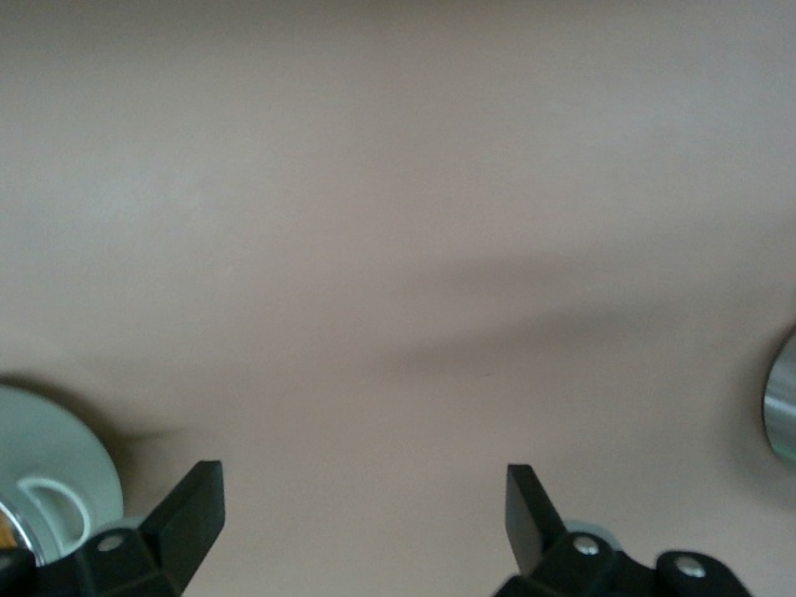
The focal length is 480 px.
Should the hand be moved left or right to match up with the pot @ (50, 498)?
Left.

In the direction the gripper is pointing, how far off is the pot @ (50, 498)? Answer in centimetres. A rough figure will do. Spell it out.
Twenty-two centimetres.

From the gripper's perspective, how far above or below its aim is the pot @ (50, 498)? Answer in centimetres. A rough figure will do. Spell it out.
Thirteen centimetres down.

